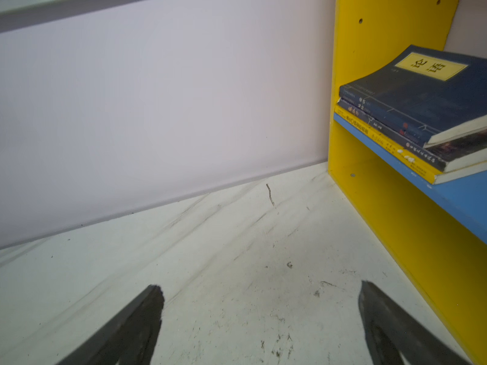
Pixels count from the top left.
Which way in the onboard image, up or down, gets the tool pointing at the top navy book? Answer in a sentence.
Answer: Camera frame says up.
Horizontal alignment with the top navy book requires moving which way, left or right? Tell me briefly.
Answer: Right, judging by the image.
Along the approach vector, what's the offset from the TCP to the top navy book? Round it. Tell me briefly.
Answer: Roughly 0.21 m.
